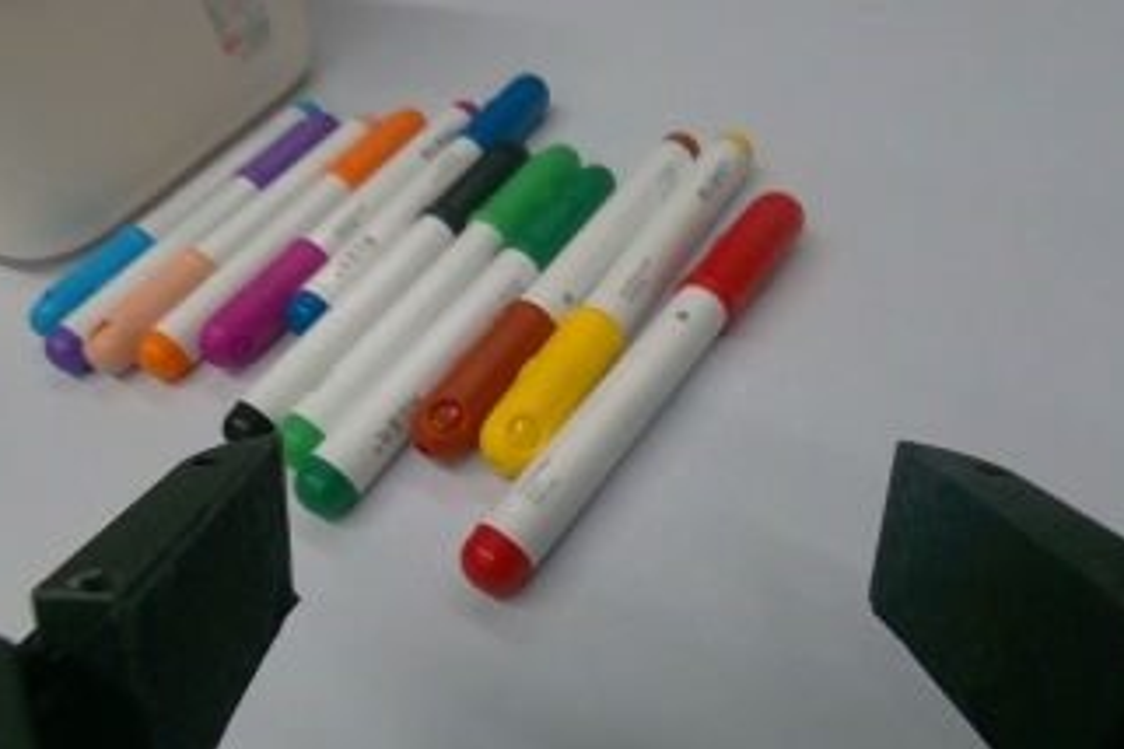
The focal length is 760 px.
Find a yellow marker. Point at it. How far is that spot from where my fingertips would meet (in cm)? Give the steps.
Where the fingertips would meet: at (567, 464), depth ≈ 11.2 cm
Yellow marker: at (583, 351), depth ≈ 18.5 cm
Forward = object depth - fingertip depth = 18.5 - 11.2 = 7.3 cm
Right of the fingertips ≈ 1.0 cm
Down from the fingertips ≈ -2.3 cm
Distance = sqrt(forward^2 + right^2 + down^2) = sqrt(7.3^2 + 1.0^2 + (-2.3)^2) = 7.7 cm
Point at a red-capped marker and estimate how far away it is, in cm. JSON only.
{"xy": [509, 544], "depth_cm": 15.6}
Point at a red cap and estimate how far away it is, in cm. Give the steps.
Position in the image: (737, 267)
Opposite edges: (723, 231), (771, 272)
Span in pixels = sqrt((771 - 723)^2 + (272 - 231)^2) = 63 px
Physical span ≈ 1.7 cm
Distance from the camera = focal length * physical span / span in pixels = 760 * 1.7 / 63 = 20.5 cm
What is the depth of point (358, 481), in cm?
18.1
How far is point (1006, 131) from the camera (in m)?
0.23
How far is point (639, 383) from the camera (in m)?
0.18
